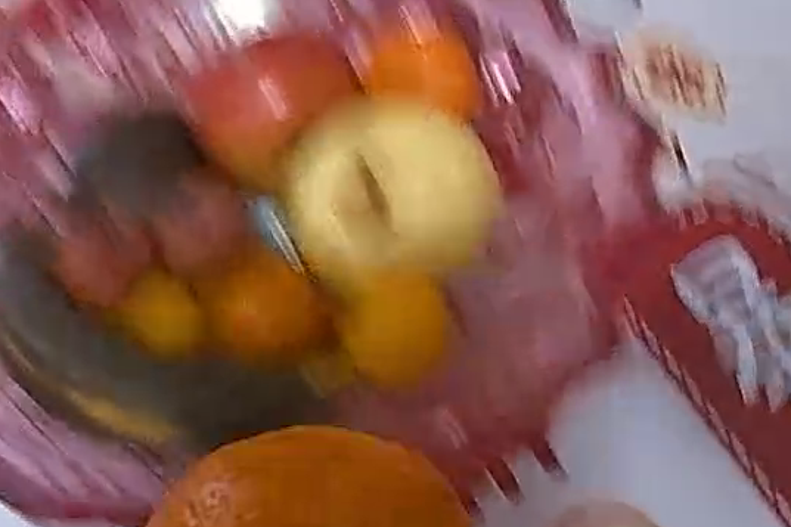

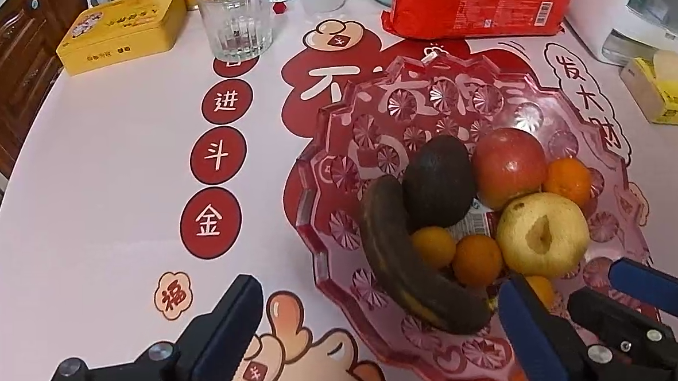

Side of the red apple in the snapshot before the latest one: left.
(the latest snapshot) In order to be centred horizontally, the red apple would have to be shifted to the left.
